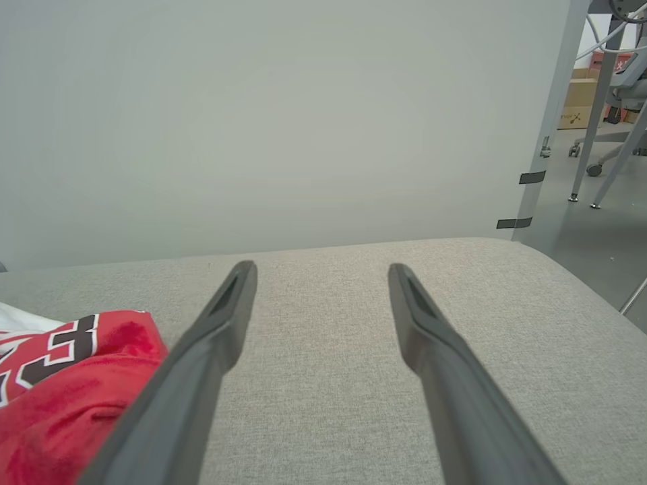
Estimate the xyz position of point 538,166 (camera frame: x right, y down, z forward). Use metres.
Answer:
(0.389, -0.137, 0.606)

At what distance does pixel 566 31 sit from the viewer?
487 millimetres

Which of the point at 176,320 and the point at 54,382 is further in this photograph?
the point at 176,320

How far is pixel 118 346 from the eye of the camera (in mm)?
223

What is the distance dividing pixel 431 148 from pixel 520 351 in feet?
1.299

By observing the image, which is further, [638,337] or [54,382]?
[638,337]

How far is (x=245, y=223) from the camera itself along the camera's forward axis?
668mm

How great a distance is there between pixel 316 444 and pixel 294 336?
0.333 feet

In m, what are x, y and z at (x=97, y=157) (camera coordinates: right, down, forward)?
(-0.425, -0.160, 0.596)

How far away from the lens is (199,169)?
1.998 feet

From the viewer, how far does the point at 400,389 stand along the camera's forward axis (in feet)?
0.846

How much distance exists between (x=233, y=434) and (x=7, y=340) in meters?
0.179

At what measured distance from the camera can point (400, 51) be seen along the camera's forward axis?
0.509m

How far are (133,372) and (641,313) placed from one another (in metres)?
1.255

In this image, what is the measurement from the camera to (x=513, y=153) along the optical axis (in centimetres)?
59.2

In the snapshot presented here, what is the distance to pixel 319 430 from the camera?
23.1 centimetres
